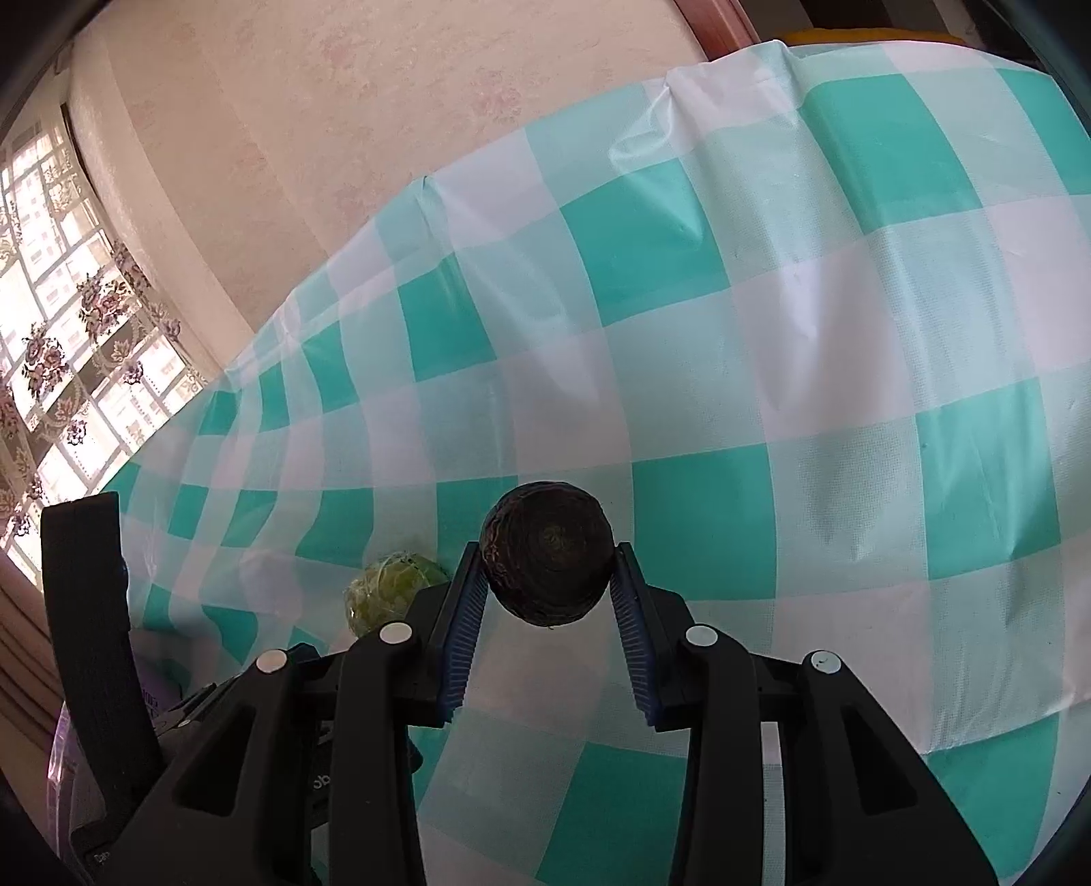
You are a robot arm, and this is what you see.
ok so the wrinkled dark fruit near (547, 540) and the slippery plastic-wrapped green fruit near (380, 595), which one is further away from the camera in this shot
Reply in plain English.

The farther one is the slippery plastic-wrapped green fruit.

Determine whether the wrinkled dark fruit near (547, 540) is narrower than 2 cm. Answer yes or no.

No

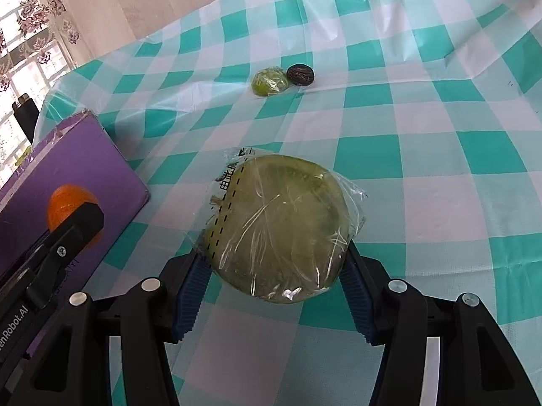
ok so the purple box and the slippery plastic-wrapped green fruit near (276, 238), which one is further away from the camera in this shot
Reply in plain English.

The farther one is the purple box.

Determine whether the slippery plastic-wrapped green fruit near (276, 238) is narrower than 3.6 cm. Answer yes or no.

No

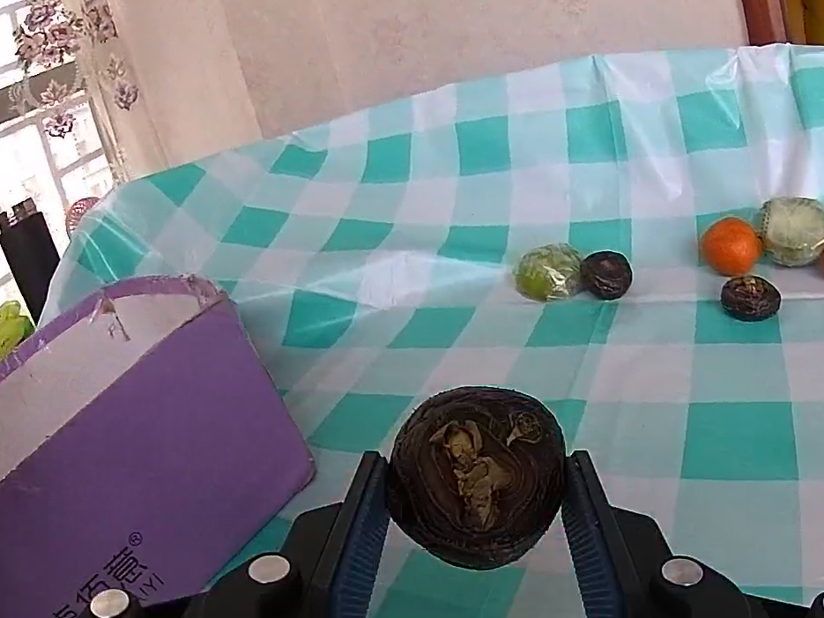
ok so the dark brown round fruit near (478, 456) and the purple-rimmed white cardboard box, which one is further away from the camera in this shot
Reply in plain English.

The farther one is the purple-rimmed white cardboard box.

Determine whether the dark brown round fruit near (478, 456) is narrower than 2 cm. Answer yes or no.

No

